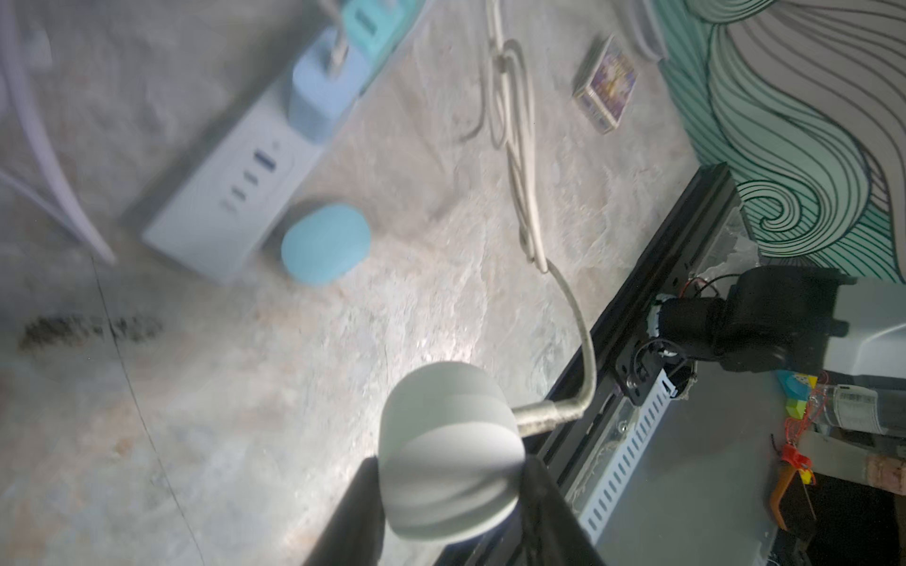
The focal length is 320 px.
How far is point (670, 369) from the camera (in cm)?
39.5
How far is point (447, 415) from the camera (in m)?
0.07
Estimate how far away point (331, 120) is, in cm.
17.1
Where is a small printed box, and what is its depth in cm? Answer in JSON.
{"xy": [608, 73], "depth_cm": 35.7}
